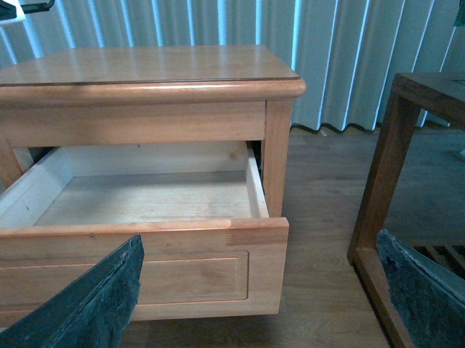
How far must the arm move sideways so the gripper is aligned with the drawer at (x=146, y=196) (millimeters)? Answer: Approximately 158 mm to the left.
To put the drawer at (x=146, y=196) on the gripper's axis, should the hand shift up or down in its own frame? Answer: It's down.
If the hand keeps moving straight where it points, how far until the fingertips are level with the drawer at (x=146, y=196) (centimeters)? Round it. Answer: Still 34 cm.
